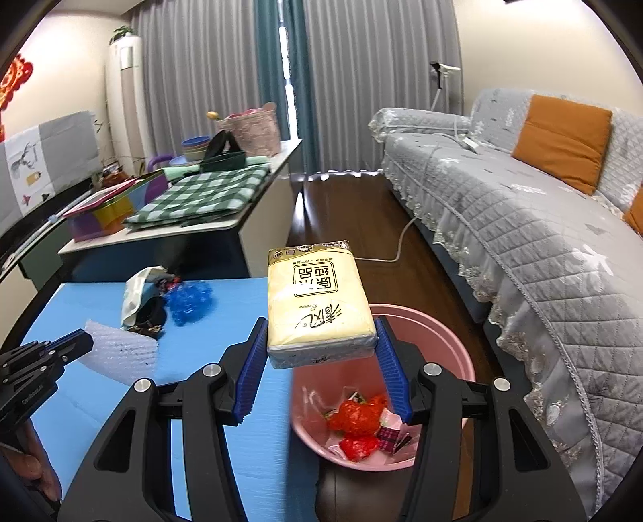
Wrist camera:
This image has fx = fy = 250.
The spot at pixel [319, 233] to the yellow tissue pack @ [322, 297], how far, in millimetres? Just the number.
1059

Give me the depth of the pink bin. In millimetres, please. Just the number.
321

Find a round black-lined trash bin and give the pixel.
not in view

